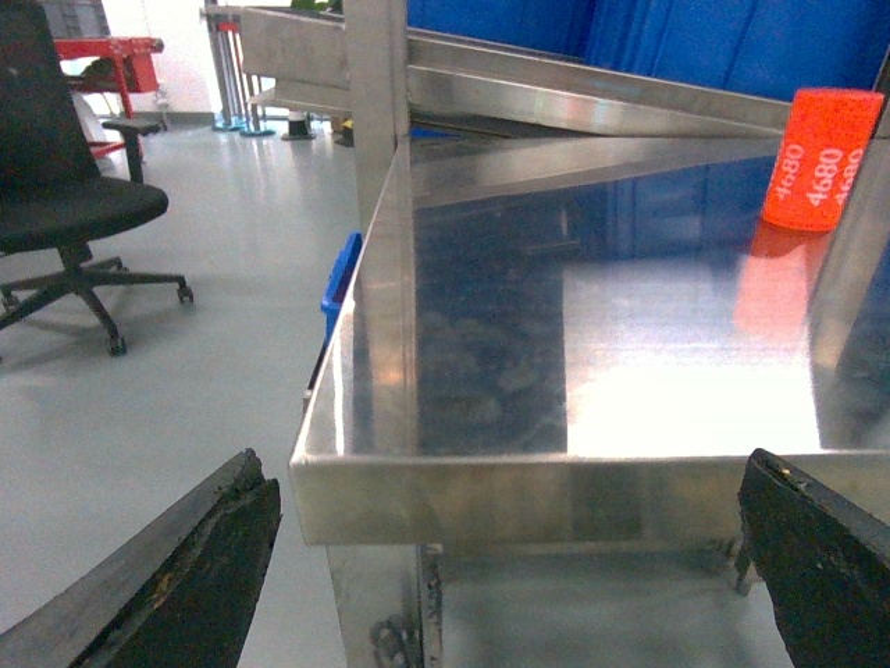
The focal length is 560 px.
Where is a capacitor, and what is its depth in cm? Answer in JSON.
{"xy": [822, 160], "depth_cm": 36.7}
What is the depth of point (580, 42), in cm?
112.2
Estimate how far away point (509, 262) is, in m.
0.351
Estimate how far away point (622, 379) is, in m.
0.235
